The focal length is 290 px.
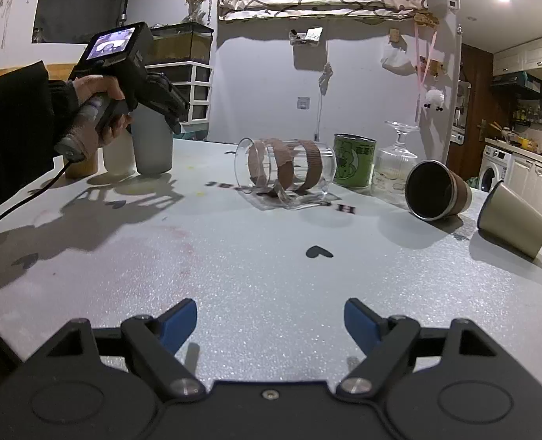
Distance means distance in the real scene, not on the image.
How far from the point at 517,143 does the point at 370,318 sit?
115.19 inches

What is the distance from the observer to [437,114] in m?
1.026

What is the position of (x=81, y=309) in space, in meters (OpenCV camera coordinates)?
(-0.125, 0.058, 0.156)

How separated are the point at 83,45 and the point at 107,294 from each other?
4.828ft

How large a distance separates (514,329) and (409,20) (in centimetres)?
124.6

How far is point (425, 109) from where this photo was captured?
40.80 inches

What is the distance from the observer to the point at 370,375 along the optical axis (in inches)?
2.30

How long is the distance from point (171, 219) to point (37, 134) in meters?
0.167

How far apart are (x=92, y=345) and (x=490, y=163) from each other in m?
3.185

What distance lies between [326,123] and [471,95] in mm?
2482

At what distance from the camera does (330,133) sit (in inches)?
48.10

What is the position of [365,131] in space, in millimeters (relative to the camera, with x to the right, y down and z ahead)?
(403, -382, 1172)

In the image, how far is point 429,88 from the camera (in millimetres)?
996

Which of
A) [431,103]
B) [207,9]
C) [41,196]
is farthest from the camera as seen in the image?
[207,9]

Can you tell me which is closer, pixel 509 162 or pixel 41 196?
pixel 41 196

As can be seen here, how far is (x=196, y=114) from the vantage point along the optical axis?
124.3 cm

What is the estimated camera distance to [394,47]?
3.240ft

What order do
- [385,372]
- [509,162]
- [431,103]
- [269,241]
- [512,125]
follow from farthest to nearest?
[512,125]
[509,162]
[431,103]
[269,241]
[385,372]

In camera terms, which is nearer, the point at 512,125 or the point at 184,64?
the point at 184,64

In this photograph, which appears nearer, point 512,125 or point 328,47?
point 328,47

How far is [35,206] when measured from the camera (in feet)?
0.989

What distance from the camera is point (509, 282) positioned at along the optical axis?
0.221m

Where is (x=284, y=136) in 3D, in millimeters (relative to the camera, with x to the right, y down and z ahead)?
(61, -378, 1290)
